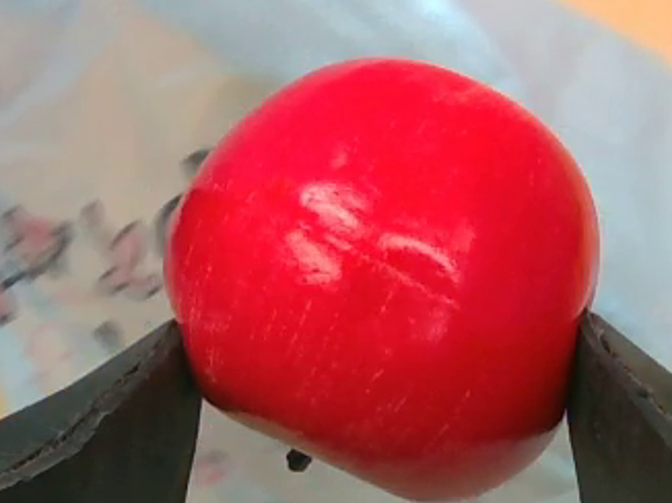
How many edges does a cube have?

12 edges

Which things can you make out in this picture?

Shiny round object, dark gripper fingers, printed plastic sheet

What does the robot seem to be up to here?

Gripping and picking something up

depth of the red fruit at x=382, y=266
Measure in cm.

11.7cm

Is the point at x=361, y=159 nearer the camera than the point at x=324, y=491, or is it the reverse?

The point at x=361, y=159

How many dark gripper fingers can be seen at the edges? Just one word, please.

Two

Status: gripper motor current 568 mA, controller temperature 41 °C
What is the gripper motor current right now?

568 mA

